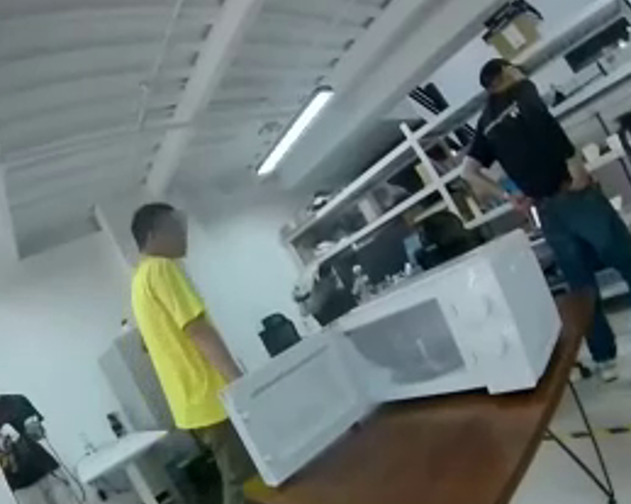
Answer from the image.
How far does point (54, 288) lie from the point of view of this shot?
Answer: It's 2795 mm away.
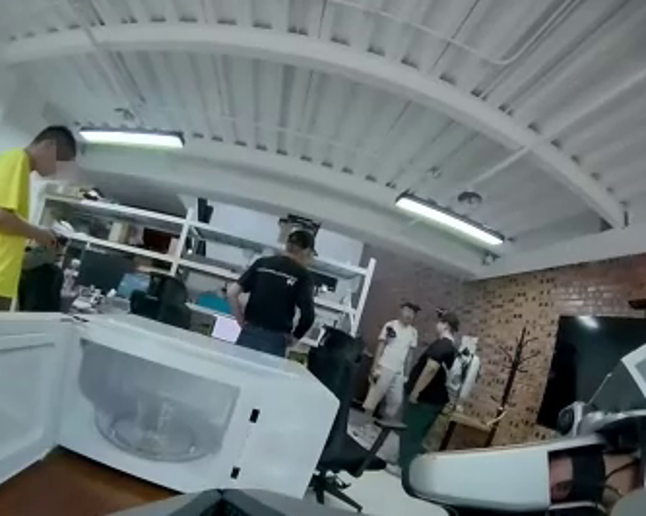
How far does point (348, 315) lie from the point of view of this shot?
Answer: It's 3183 mm away.
